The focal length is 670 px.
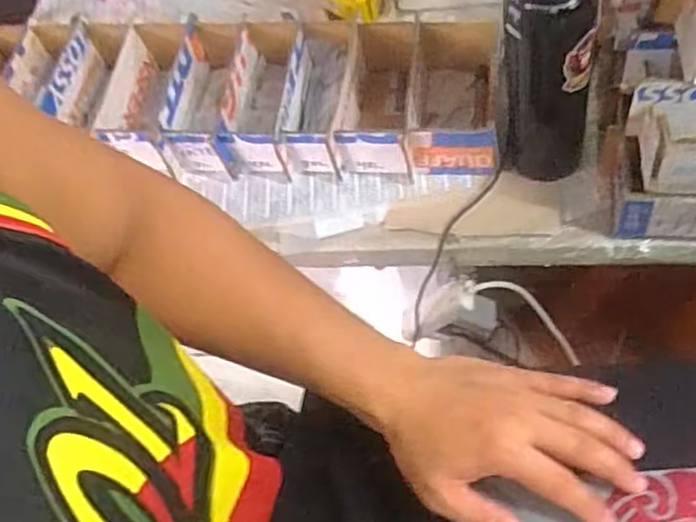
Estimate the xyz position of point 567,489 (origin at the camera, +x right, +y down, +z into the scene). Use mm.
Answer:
(133, 139, 388)

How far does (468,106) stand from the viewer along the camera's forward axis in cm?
75.9

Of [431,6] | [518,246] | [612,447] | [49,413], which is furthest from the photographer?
[431,6]

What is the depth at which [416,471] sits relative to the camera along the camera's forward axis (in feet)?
1.355

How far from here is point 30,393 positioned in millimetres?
223

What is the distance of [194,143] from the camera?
75.4 cm

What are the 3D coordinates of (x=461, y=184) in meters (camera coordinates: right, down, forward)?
(0.127, -0.084, 0.721)

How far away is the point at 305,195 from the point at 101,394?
530mm

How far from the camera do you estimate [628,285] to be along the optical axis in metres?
1.318

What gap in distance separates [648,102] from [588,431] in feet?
1.003

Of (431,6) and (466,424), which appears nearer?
(466,424)

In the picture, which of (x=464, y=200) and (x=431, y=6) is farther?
(x=431, y=6)

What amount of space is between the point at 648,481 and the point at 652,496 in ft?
0.034

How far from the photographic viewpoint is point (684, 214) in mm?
573

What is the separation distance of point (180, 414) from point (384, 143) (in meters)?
0.461

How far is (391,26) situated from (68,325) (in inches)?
23.90

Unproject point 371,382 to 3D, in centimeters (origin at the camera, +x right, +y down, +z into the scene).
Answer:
(1.7, 7.7, 43.0)

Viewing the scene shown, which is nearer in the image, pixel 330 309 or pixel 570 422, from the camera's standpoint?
pixel 570 422

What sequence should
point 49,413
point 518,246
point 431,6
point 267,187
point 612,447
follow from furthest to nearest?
point 431,6 → point 267,187 → point 518,246 → point 612,447 → point 49,413

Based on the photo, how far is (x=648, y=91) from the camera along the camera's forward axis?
531 millimetres

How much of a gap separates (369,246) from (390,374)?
29.5cm

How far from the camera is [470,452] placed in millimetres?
399

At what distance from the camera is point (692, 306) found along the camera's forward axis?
50.22 inches
